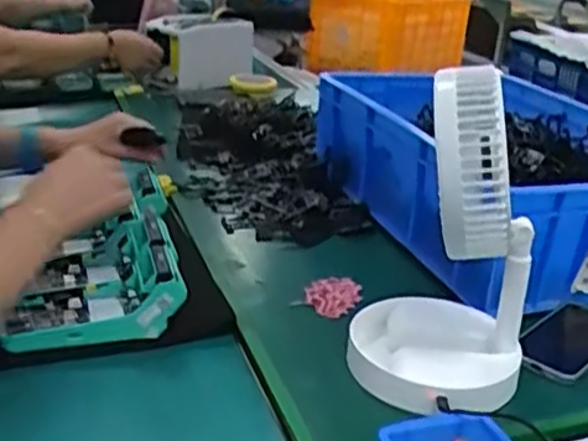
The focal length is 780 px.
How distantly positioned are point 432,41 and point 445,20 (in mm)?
79

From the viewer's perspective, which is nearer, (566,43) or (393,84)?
(393,84)

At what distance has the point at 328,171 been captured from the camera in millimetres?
1017

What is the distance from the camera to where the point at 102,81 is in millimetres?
1249

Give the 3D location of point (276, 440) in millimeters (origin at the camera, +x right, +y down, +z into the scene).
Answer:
(-16, 202, 713)

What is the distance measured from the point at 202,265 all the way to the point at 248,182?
0.654ft

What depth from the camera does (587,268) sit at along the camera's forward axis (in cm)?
79.5

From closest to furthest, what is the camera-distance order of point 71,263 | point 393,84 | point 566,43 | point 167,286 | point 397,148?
point 167,286 < point 71,263 < point 397,148 < point 393,84 < point 566,43

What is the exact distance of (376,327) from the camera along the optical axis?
0.756 metres

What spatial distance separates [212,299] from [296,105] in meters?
0.488

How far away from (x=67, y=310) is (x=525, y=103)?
660mm

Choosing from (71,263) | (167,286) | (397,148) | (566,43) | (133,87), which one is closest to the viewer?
(167,286)

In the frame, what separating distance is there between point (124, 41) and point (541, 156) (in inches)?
23.89

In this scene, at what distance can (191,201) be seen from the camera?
988mm

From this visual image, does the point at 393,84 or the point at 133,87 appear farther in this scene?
the point at 133,87

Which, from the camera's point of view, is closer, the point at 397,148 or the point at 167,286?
the point at 167,286

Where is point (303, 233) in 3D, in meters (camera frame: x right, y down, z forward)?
(0.012, 0.016, 0.946)

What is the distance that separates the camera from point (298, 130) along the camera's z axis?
1149mm

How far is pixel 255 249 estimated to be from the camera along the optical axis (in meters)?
0.911

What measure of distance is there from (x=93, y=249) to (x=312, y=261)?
0.254 meters

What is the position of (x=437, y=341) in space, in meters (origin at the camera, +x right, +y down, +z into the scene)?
(0.133, 0.112, 0.712)

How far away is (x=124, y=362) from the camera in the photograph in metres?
0.727

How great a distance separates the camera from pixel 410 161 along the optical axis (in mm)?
872
